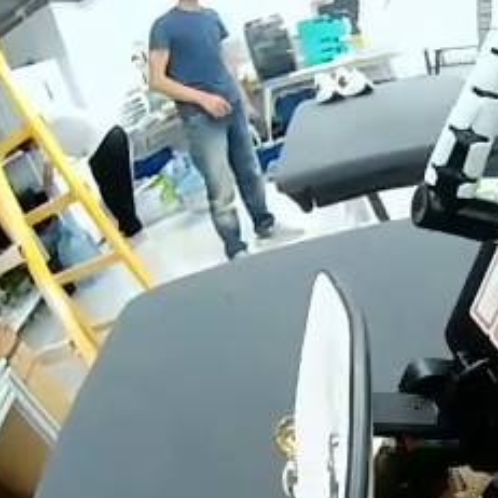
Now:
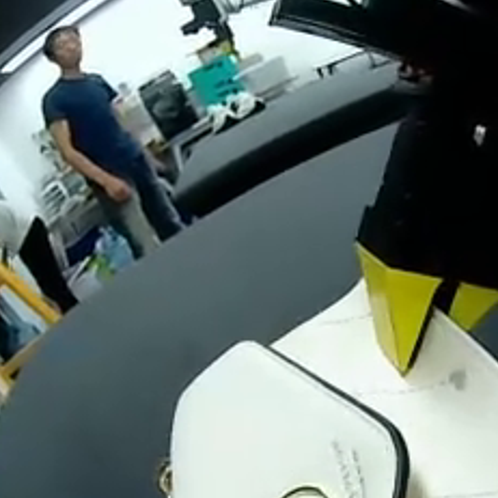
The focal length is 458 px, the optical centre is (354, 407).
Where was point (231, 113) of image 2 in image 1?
[339, 88]
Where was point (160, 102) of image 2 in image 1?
[262, 42]
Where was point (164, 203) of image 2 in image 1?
[249, 153]
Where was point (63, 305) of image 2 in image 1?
[124, 225]
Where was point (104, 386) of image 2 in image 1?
[221, 408]
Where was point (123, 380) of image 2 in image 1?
[243, 411]
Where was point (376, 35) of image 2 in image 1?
moved
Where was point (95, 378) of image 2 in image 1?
[209, 392]
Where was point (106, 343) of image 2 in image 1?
[217, 354]
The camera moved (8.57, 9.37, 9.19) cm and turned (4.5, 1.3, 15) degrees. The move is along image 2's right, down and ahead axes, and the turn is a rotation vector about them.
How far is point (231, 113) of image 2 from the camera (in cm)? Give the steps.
Same point in image 1: (339, 88)
Lens distortion: too large to triangulate
Depth ≈ 158.8 cm
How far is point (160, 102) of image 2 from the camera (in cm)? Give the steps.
Same point in image 1: (262, 42)
Lens distortion: too large to triangulate
Depth ≈ 334.2 cm
